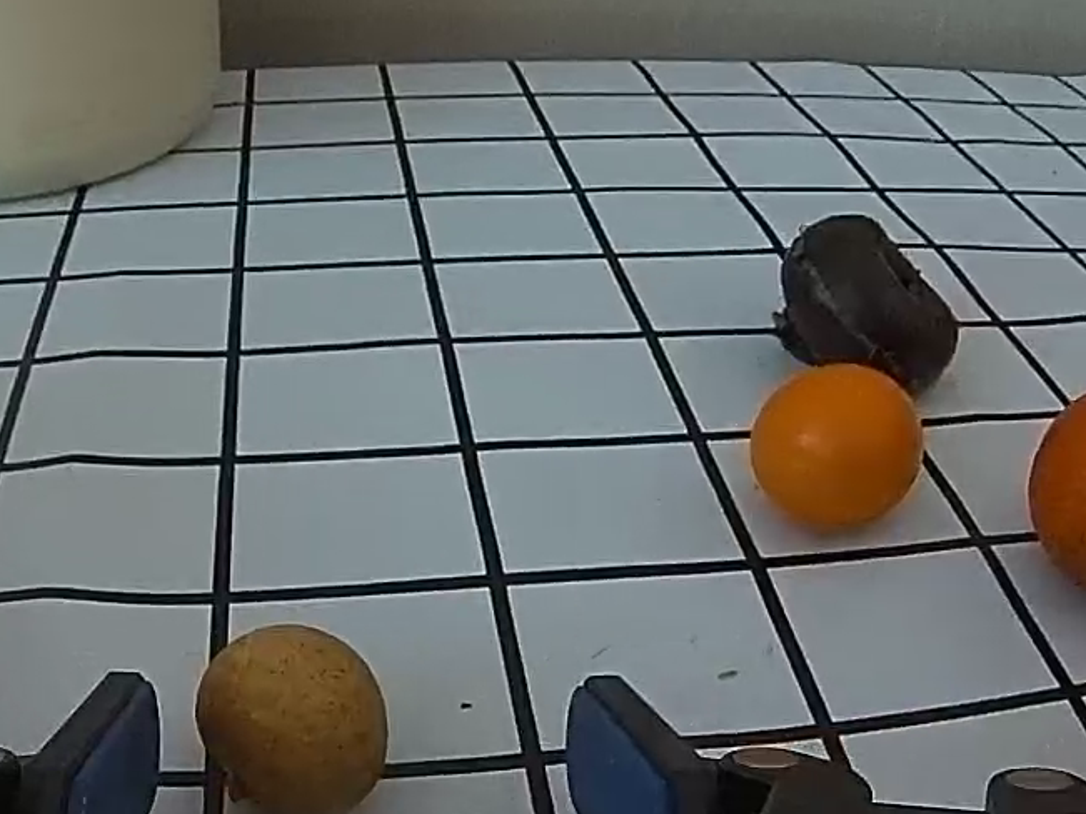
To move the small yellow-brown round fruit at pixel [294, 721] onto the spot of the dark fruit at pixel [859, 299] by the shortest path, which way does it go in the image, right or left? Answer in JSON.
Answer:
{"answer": "right"}
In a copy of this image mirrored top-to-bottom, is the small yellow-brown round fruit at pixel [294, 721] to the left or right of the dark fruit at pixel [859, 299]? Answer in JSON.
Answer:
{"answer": "left"}
